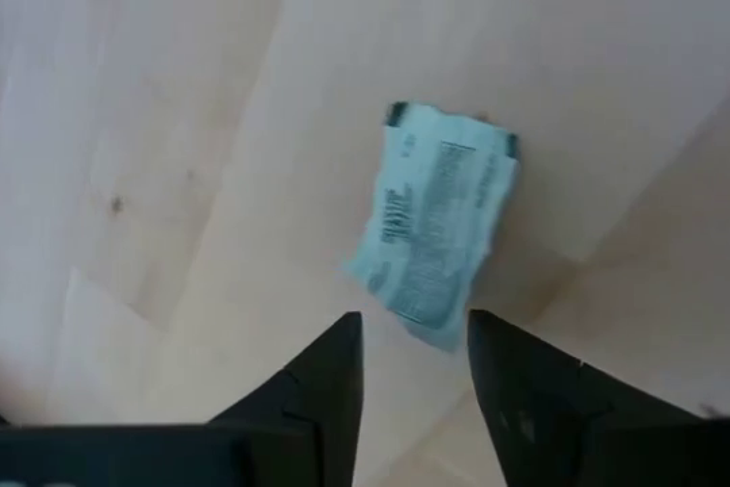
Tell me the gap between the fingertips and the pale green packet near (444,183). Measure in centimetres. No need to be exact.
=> 4
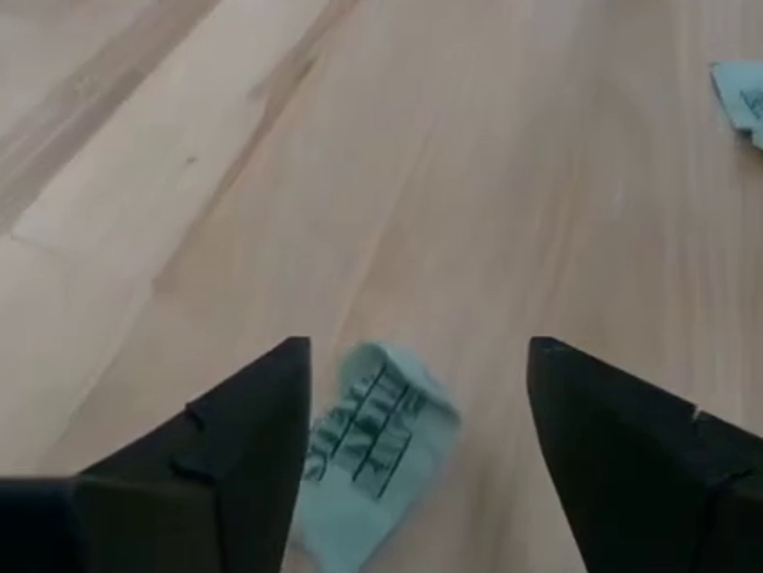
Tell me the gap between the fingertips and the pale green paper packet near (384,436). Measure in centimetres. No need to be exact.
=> 2
